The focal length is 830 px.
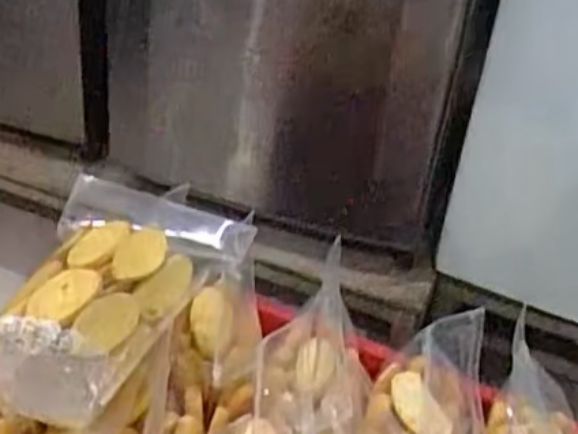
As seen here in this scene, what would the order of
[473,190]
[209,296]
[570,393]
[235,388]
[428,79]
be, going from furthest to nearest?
[473,190] > [570,393] > [428,79] > [209,296] > [235,388]

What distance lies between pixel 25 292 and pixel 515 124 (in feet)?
2.94

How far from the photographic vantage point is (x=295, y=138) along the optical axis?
1502mm

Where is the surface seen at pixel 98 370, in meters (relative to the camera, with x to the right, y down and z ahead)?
(-0.153, 0.123, 0.658)

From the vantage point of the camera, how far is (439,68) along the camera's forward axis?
1081mm

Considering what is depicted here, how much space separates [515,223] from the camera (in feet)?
4.95

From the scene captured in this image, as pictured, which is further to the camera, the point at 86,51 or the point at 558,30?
the point at 86,51

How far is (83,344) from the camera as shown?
2.135ft

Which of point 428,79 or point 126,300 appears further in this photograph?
point 428,79

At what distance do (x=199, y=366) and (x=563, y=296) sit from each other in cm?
94.6

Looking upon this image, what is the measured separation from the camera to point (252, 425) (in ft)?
2.46

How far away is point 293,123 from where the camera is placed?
4.738 ft

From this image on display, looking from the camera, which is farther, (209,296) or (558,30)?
(558,30)

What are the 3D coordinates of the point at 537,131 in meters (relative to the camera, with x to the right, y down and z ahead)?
(0.391, -0.135, 1.337)

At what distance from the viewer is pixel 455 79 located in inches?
43.85

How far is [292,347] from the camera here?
0.83 meters

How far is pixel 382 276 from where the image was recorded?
49.46 inches

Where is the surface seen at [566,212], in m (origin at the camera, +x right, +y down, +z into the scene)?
(0.473, -0.008, 1.456)

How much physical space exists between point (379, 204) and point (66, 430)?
26.39 inches

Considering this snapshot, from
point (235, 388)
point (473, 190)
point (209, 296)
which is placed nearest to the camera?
point (235, 388)

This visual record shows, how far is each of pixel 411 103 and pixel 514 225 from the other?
0.47 metres

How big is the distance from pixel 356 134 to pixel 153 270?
803mm

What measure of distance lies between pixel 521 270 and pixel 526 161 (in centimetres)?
25.7
